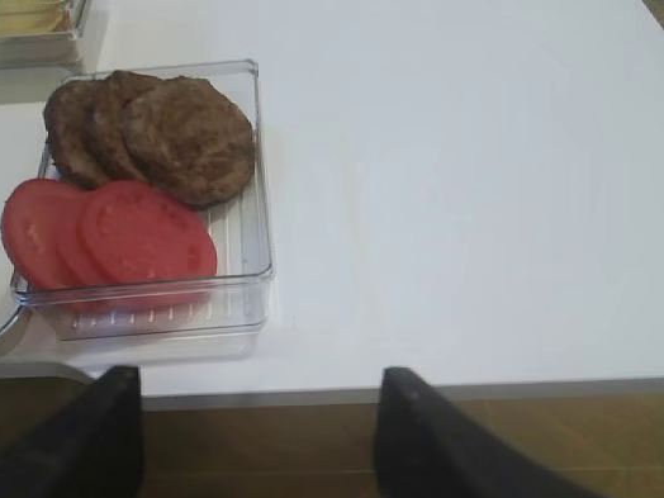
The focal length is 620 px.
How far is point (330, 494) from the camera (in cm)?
112.8
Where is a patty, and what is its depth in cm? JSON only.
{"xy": [189, 138], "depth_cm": 39.0}
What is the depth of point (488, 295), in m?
0.35
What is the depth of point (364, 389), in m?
0.32
